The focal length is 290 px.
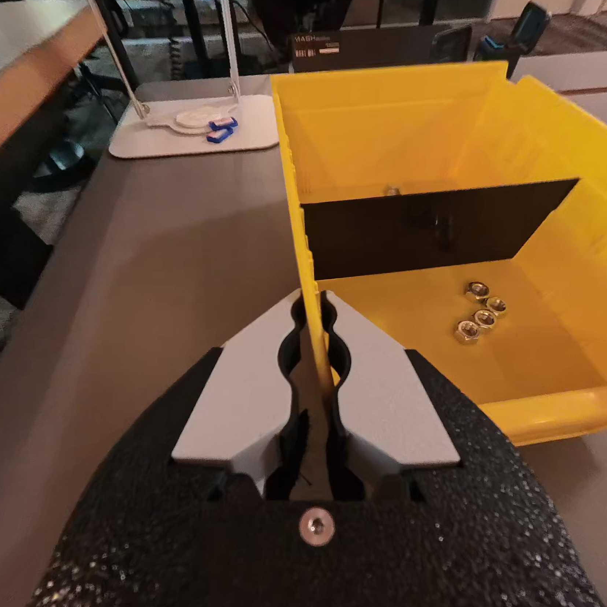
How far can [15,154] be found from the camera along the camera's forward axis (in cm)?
30.9

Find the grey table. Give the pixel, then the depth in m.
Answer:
[152, 275], 0.275 m

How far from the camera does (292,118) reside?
281 mm

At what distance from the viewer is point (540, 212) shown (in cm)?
22.1

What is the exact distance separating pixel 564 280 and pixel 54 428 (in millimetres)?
372

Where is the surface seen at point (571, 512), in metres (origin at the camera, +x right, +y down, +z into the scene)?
(0.149, 0.116, 0.151)

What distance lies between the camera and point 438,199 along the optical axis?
7.90 inches

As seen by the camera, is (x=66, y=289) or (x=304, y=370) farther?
(x=66, y=289)

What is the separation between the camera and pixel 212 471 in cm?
6.0

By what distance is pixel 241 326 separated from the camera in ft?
0.774

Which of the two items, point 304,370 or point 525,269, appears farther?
point 525,269

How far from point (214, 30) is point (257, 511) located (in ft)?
13.284

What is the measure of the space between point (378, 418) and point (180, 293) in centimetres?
23.0

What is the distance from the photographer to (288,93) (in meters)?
0.266

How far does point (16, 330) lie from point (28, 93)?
0.232 m

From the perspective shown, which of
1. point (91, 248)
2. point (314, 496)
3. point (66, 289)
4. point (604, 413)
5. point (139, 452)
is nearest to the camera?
point (139, 452)

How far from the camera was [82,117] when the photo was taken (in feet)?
6.625

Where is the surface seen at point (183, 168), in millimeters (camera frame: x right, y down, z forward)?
(-148, -166, 384)

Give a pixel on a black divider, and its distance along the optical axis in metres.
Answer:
[429, 226], 0.218 metres

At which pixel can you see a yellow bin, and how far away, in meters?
(380,97), 0.277 meters

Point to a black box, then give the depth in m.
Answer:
(361, 47), 0.507 m

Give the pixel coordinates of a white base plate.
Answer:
(190, 138)
